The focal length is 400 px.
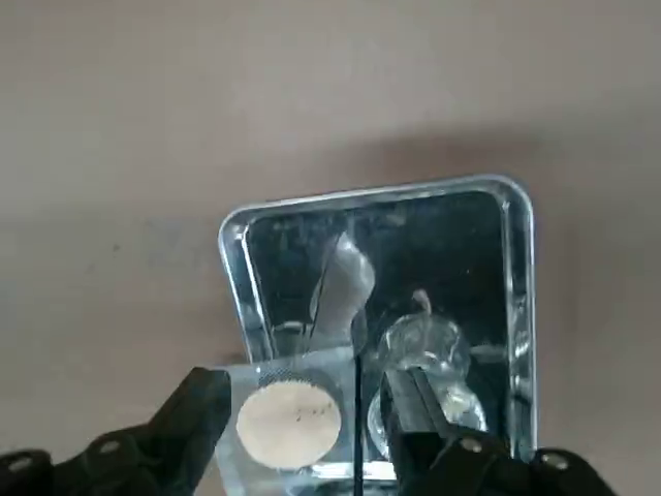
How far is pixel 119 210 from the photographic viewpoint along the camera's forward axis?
312 mm

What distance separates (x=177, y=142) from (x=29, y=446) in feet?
1.253

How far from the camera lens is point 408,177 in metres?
0.263

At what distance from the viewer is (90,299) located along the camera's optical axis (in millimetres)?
346

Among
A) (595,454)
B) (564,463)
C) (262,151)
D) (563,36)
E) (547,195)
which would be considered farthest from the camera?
(595,454)

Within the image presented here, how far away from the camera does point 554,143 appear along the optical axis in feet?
0.785

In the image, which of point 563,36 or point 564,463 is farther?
point 563,36

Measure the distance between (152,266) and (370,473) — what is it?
253mm

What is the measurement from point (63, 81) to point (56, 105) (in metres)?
0.020

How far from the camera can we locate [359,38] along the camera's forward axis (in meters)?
0.242

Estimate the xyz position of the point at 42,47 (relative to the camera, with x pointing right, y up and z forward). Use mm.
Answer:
(-207, 146, 283)

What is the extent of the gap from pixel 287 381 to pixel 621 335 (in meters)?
0.238

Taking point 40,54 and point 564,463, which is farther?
point 40,54

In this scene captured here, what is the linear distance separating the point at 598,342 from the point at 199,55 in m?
0.332

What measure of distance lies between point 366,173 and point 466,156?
6.4 centimetres

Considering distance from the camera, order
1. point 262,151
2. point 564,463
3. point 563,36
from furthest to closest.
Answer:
1. point 262,151
2. point 563,36
3. point 564,463

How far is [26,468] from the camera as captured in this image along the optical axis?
0.266ft

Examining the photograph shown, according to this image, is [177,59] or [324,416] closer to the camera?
[177,59]

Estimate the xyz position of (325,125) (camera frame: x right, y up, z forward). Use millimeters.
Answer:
(-5, 83, 262)

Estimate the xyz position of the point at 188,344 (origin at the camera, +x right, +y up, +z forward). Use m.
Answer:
(-0.124, -0.079, 0.340)

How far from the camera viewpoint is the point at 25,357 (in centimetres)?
38.3

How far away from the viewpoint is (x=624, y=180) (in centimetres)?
23.8

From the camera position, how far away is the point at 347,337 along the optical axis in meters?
0.308
